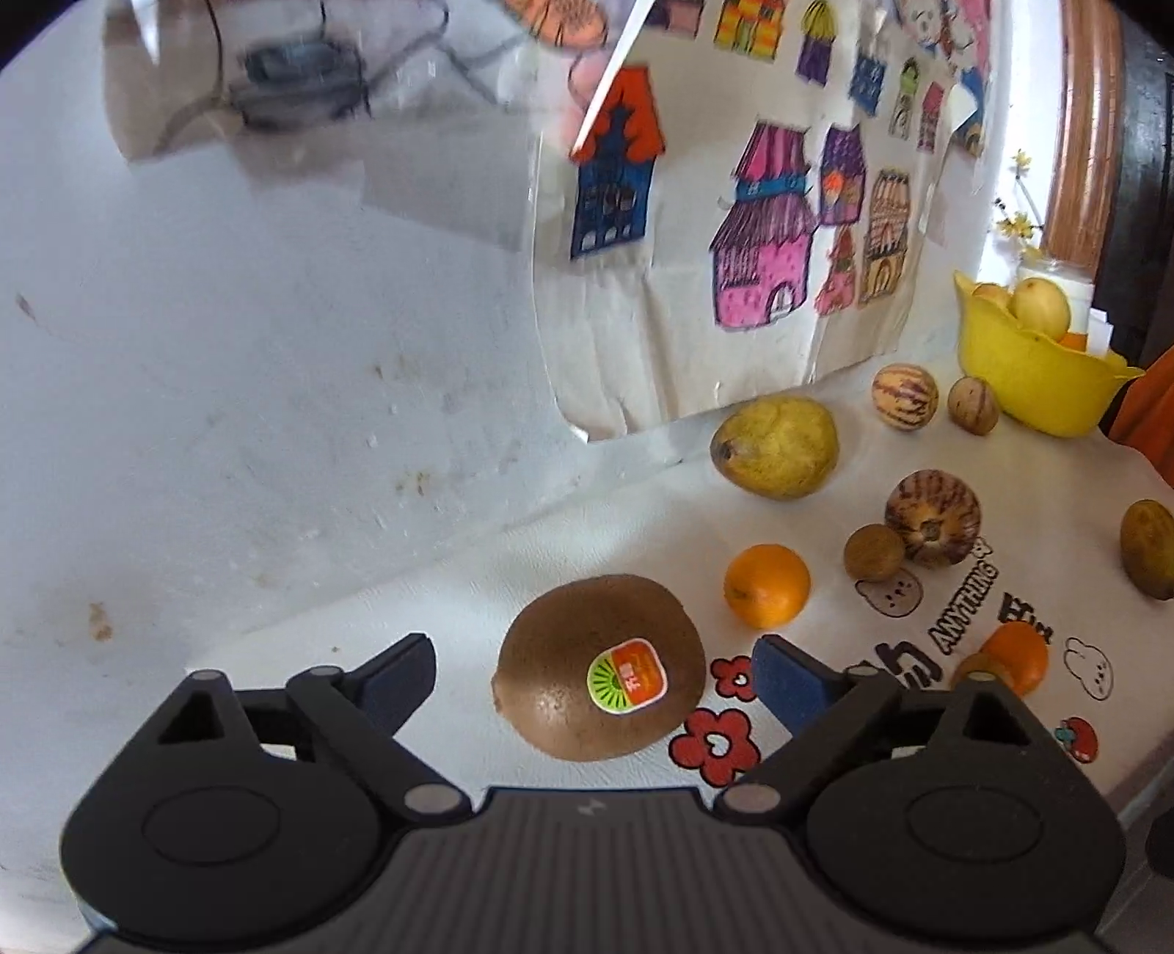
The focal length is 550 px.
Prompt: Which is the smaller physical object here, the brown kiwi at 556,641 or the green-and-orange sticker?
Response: The green-and-orange sticker.

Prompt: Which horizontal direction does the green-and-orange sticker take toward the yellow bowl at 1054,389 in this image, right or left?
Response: Right.

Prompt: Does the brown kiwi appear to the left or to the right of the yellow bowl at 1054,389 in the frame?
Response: Left.

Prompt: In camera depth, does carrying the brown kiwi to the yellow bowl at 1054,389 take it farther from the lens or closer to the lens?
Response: Farther.

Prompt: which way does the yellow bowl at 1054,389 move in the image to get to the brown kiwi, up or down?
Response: Down.

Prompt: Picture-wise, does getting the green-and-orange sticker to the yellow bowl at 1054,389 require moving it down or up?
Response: Up.

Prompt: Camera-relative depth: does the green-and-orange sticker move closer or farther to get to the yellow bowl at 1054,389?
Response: Farther.

